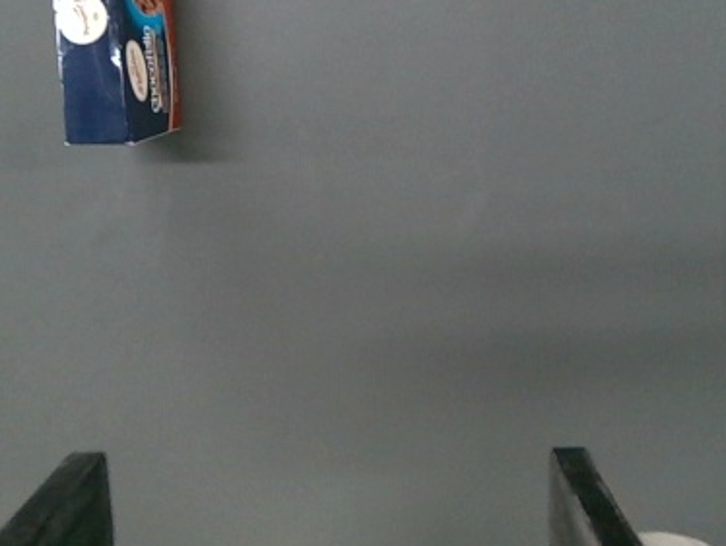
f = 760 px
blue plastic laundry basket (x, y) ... no blue plastic laundry basket visible
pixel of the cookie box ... [113, 16]
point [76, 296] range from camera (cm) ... 62.0
